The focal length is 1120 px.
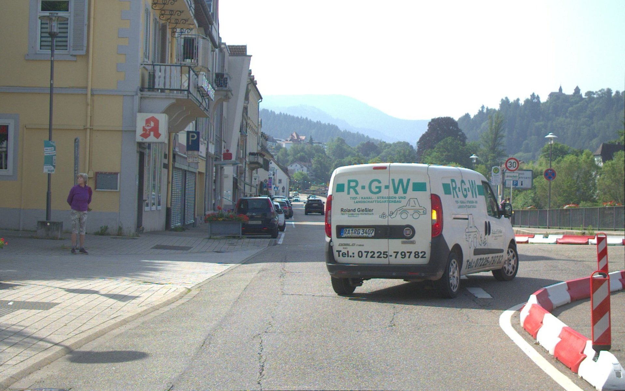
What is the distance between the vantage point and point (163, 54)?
1361 inches

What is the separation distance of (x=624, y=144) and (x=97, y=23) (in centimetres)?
2454

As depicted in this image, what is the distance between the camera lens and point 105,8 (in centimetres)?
3154

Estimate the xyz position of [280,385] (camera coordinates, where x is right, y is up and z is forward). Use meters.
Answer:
(-0.23, -1.49, 8.63)

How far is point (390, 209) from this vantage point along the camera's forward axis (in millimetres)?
14837

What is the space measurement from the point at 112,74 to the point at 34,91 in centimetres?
230

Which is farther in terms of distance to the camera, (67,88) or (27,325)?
(67,88)

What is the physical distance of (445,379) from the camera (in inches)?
353

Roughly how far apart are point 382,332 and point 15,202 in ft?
72.6

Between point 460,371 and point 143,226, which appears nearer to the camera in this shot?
point 460,371

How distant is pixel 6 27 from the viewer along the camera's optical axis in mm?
31846

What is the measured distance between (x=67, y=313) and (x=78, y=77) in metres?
19.7

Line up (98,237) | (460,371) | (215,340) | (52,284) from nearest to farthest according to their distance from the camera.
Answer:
(460,371) < (215,340) < (52,284) < (98,237)

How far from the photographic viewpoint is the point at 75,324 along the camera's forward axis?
11988 mm

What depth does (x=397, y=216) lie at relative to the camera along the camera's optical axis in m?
14.8

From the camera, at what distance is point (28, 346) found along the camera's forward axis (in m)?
10.3

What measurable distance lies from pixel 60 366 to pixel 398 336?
3530mm

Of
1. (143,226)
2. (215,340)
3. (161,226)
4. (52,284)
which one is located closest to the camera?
(215,340)

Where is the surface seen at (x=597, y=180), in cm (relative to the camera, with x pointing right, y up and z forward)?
(231, 9, 896)

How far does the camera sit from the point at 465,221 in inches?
601

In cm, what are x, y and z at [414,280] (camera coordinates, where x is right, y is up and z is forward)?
(137, -117, 1475)

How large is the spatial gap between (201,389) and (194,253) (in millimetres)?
16712

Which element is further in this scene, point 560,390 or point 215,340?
point 215,340
